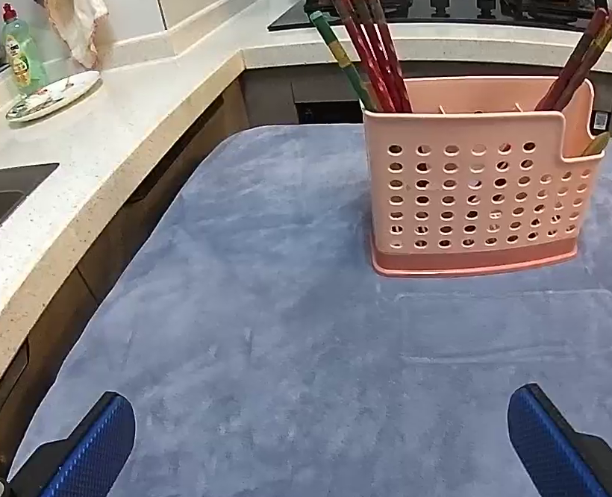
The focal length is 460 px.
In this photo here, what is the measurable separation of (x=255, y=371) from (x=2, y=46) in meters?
1.02

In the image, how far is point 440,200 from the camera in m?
0.32

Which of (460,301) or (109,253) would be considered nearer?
(460,301)

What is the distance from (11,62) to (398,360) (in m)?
0.99

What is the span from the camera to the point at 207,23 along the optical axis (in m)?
0.89

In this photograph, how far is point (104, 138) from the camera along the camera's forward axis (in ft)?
1.80

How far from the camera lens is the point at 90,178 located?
465 millimetres

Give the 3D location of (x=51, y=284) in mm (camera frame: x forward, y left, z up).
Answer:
(384, 239, -33)

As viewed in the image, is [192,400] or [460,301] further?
[460,301]

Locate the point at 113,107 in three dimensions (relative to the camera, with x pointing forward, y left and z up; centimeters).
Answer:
(64.3, 29.7, 21.9)

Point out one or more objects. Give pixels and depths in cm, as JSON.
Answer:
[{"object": "blue-grey plush mat", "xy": [286, 383], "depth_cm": 30.7}, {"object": "pink perforated utensil holder", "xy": [472, 189], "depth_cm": 30.8}]

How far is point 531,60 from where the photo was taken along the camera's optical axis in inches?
25.42

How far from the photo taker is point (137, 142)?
51.6 cm

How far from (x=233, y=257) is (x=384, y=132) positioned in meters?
0.19

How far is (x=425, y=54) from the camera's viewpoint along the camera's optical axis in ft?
2.27

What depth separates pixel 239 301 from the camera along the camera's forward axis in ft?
1.23

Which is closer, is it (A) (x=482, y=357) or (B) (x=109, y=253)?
(A) (x=482, y=357)

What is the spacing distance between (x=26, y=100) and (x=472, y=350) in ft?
2.94
